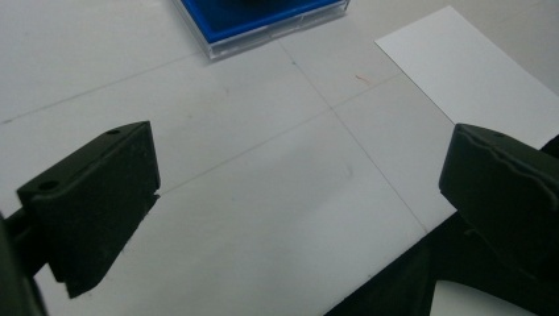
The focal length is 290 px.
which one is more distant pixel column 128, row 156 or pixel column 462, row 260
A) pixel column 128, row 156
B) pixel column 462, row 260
B
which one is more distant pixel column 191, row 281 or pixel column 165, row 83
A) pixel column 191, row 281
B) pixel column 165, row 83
B
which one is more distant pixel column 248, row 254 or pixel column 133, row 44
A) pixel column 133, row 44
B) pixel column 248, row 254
A
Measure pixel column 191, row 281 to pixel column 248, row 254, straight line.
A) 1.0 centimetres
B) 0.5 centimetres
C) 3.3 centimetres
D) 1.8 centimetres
C
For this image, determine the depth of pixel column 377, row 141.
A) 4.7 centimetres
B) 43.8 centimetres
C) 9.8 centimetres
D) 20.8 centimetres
D
